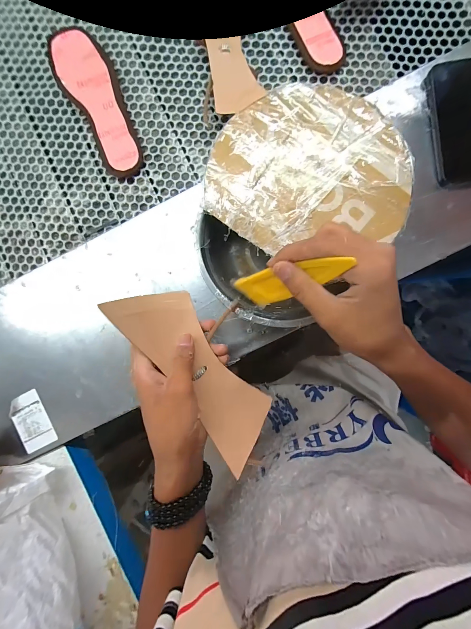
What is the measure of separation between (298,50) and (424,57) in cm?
18.6

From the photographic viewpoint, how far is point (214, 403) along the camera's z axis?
0.899 feet

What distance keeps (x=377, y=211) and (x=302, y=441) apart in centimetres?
27.9

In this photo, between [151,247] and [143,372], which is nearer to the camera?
[143,372]

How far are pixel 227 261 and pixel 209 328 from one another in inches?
4.07

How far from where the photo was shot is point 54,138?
41.1 centimetres

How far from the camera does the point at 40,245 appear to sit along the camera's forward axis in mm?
404

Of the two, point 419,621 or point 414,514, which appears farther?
point 414,514

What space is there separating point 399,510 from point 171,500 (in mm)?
186

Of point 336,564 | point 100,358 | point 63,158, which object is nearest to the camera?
point 336,564

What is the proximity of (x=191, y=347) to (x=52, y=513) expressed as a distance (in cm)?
32.8

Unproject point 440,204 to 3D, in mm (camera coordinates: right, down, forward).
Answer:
(275, -146, 339)

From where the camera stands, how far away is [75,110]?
408 mm

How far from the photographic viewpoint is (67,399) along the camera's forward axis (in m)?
0.36

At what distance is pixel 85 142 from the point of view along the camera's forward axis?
1.341 feet

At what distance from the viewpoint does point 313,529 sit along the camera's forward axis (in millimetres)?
183

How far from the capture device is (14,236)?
1.341 feet

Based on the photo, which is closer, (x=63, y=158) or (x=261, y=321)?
(x=261, y=321)

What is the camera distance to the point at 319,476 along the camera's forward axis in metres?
0.24

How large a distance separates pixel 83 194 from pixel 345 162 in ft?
1.24

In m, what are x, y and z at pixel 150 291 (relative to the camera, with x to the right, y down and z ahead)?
(-0.122, -0.032, 0.365)

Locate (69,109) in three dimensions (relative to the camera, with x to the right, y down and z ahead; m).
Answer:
(-0.266, -0.326, 0.411)

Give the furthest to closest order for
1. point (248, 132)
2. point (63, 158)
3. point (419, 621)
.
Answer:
point (63, 158)
point (248, 132)
point (419, 621)
